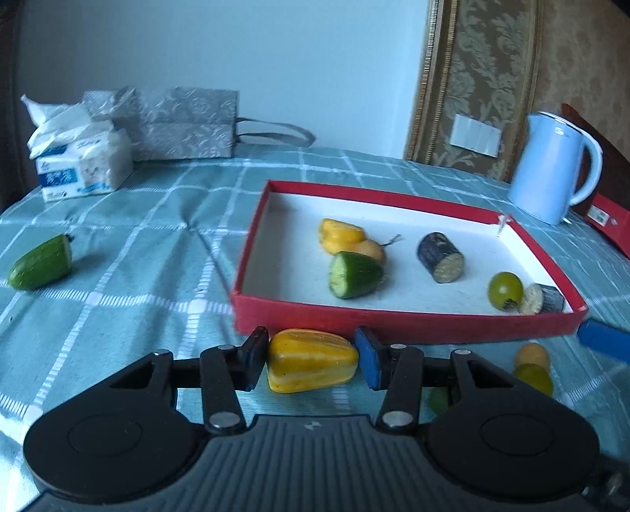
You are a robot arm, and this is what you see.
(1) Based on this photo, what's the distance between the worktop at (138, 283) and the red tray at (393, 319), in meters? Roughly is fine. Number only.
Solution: 0.18
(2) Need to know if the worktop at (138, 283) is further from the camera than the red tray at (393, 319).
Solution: Yep
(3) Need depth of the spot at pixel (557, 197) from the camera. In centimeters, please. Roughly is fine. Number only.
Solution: 45
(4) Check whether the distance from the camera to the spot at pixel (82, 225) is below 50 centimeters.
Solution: Yep
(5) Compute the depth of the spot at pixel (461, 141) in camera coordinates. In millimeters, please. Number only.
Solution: 682
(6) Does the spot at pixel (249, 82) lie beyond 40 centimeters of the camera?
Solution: Yep
